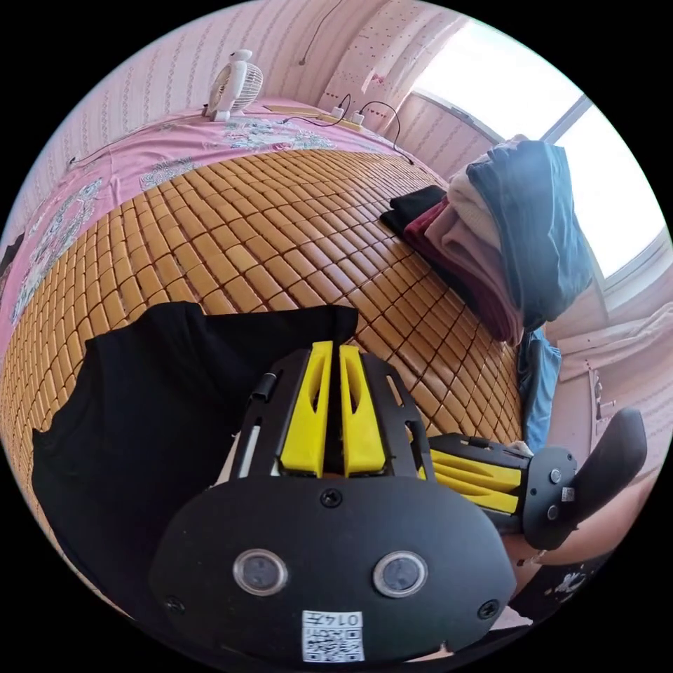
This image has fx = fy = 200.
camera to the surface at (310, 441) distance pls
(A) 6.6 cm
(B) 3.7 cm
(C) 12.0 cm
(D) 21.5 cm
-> (A) 6.6 cm
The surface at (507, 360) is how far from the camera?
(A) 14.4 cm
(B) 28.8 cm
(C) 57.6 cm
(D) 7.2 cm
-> (B) 28.8 cm
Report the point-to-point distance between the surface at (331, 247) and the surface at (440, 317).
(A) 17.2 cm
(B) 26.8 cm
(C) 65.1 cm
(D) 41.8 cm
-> (A) 17.2 cm
